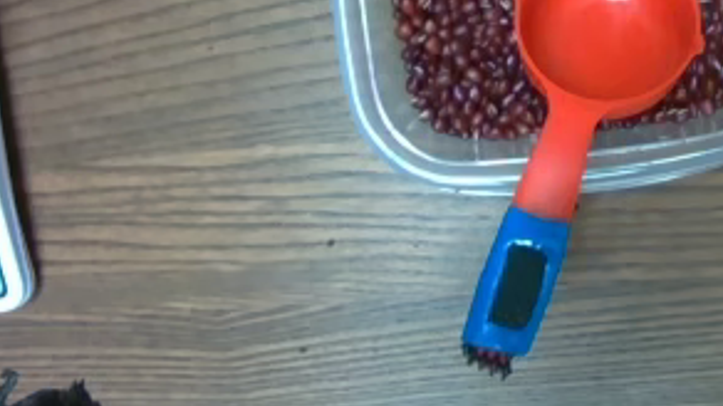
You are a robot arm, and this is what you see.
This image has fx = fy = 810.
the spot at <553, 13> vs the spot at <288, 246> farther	the spot at <288, 246>
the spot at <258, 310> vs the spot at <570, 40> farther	the spot at <258, 310>
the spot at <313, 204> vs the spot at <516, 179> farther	the spot at <313, 204>
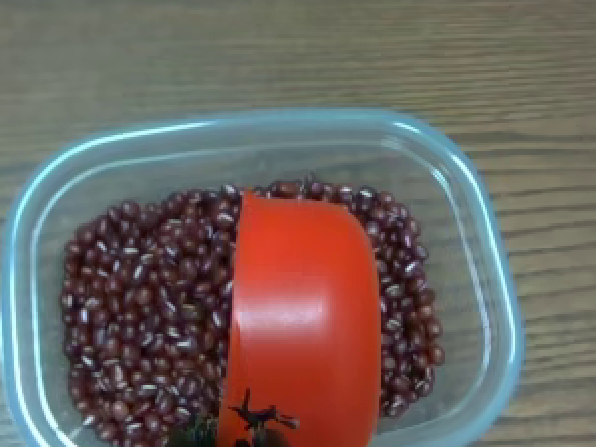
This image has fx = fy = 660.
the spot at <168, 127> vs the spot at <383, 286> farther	the spot at <383, 286>
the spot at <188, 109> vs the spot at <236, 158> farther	the spot at <188, 109>
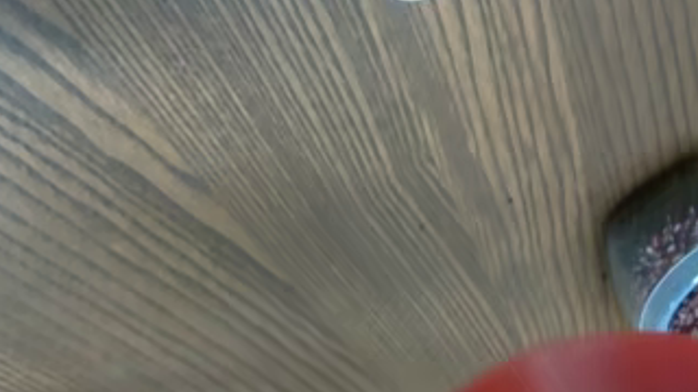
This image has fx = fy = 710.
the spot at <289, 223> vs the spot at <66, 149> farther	the spot at <289, 223>
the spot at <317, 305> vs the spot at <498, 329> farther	the spot at <498, 329>
